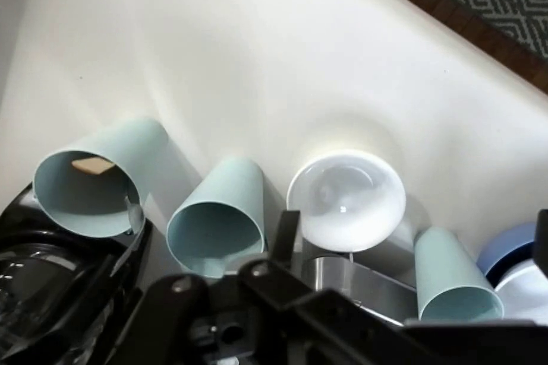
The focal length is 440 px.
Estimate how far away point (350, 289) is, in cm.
47.4
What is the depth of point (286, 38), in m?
0.439
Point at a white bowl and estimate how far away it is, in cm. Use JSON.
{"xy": [346, 193], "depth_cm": 52.3}
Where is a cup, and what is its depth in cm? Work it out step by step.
Position in the image: (214, 230)
Edges: (171, 219), (263, 217)
Apparent size = √((263 − 171)² + (219 − 217)²) = 92 px
True size ≈ 8.7 cm
Depth = focal length × true size / apparent size = 440 × 8.7 / 92 = 41.6 cm
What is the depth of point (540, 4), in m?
1.301
